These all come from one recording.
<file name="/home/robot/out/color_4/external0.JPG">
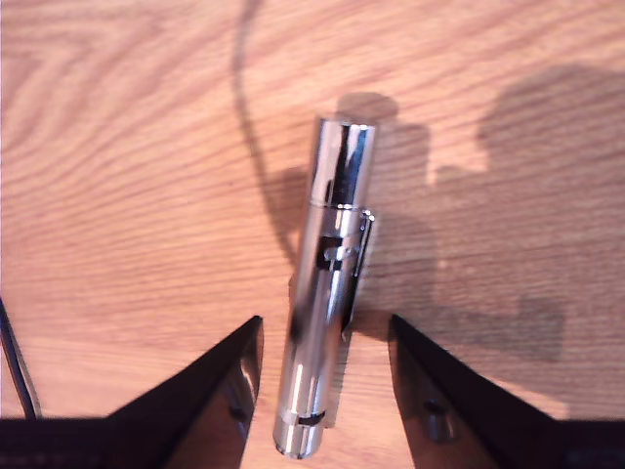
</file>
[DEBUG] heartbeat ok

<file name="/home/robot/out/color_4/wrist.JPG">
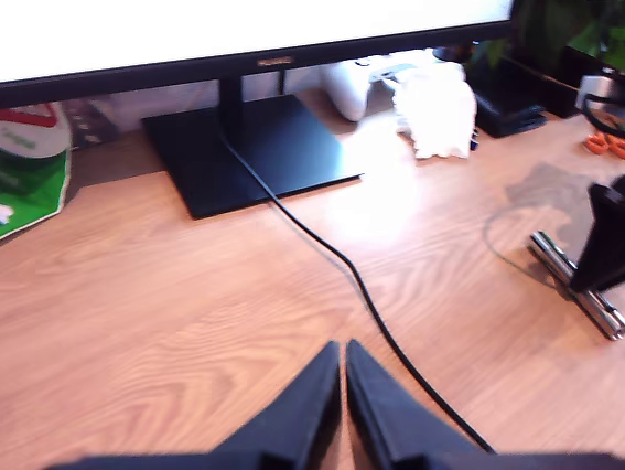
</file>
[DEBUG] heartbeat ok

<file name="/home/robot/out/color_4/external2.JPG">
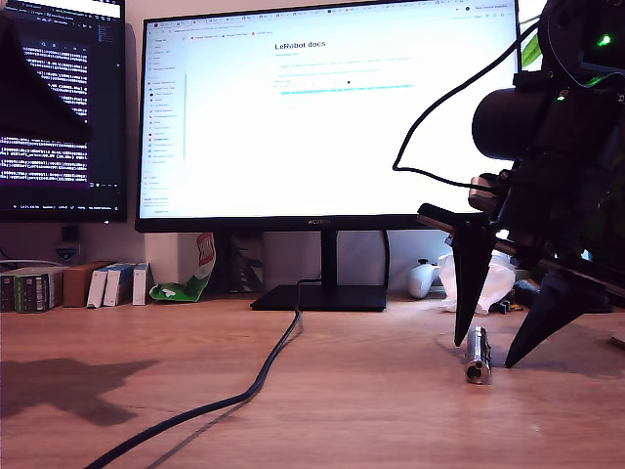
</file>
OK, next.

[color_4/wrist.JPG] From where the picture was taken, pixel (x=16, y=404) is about 12.2 inches away.
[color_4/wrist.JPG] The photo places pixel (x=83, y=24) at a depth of 14.1 inches.
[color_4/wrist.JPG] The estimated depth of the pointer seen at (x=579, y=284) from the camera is 15.2 inches.
